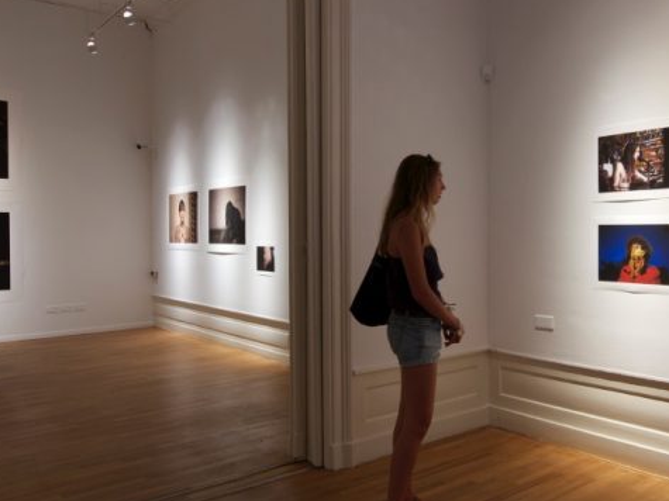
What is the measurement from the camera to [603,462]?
5.51 m

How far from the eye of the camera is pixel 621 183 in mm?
5345

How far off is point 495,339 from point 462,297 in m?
0.54

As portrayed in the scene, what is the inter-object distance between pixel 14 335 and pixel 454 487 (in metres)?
10.5

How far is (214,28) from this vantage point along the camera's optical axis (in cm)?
1234

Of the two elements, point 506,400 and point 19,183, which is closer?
point 506,400

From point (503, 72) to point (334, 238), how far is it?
232 centimetres

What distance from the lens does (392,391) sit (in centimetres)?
591

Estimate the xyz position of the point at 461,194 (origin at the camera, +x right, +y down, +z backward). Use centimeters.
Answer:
(117, -51, -640)

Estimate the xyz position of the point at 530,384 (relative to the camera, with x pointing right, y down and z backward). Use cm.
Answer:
(175, 118, -626)

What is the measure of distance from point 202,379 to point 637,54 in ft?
22.1

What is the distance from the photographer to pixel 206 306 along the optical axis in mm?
12894

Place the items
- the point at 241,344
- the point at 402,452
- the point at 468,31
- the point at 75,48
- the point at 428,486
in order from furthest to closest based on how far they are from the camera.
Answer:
the point at 75,48, the point at 241,344, the point at 468,31, the point at 428,486, the point at 402,452

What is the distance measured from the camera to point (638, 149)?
519 cm

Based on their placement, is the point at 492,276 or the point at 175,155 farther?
the point at 175,155

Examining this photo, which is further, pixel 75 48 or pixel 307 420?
pixel 75 48

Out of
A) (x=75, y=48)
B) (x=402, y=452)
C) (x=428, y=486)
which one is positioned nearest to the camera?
(x=402, y=452)

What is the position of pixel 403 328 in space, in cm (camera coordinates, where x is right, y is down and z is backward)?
(40, 43, -404)

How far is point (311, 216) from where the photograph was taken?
567 centimetres

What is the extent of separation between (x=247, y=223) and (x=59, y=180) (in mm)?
4558

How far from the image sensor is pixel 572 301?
5.82 m

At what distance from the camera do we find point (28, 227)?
537 inches

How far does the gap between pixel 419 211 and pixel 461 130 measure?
8.56ft
